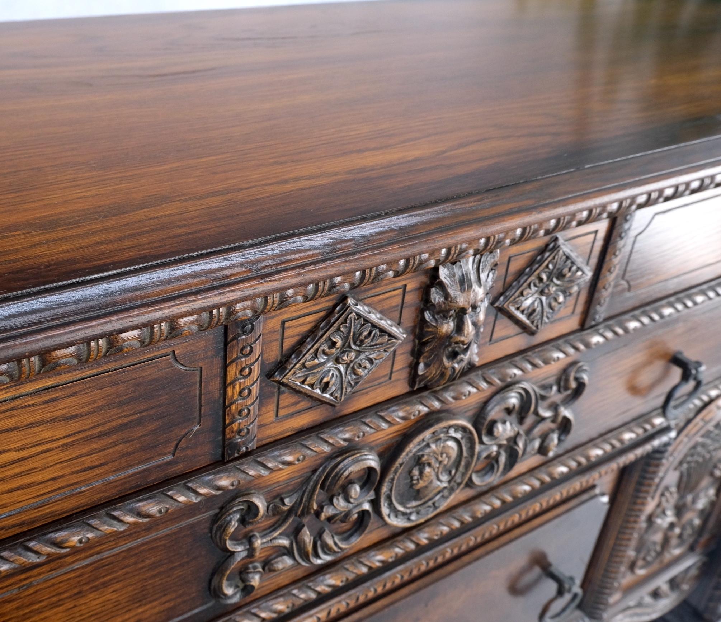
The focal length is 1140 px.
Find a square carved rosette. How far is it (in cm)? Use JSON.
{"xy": [339, 352], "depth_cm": 80.6}
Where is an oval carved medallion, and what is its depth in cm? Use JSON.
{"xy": [427, 471], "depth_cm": 93.0}
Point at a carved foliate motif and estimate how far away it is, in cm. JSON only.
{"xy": [296, 524], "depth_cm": 87.0}
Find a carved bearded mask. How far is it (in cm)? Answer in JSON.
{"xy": [454, 320], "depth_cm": 86.2}
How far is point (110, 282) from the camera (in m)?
0.68
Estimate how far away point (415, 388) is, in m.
0.89
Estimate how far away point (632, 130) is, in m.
0.95
